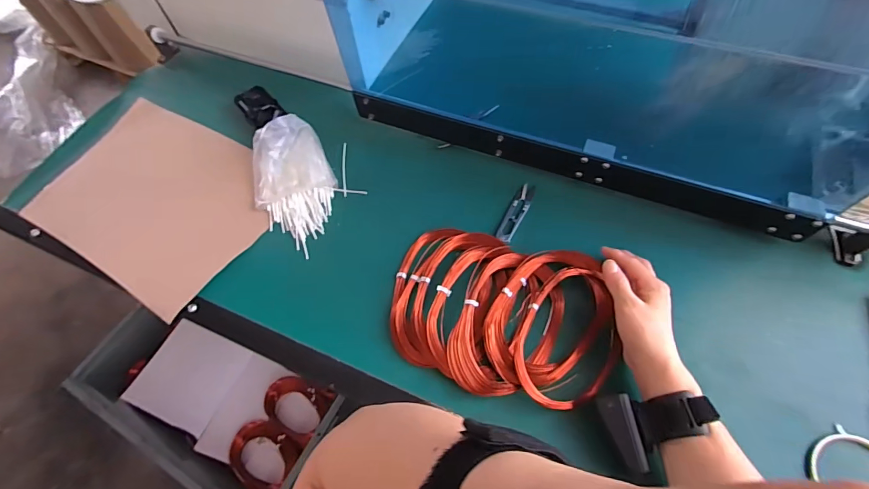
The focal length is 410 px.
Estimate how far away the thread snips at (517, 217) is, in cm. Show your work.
Edge pixels: (530, 185), (501, 240)
Physical span ≈ 8.3 cm
Apparent span = √((530 − 501)² + (240 − 185)²) = 62 px
Depth = focal length × physical span / apparent span = 410 × 8.3 / 62 = 54.9 cm
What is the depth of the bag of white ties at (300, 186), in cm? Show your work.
Edge pixels: (255, 132), (307, 258)
Physical span ≈ 19.0 cm
Apparent span = √((307 − 255)² + (258 − 132)²) = 136 px
Depth = focal length × physical span / apparent span = 410 × 19.0 / 136 = 57.3 cm
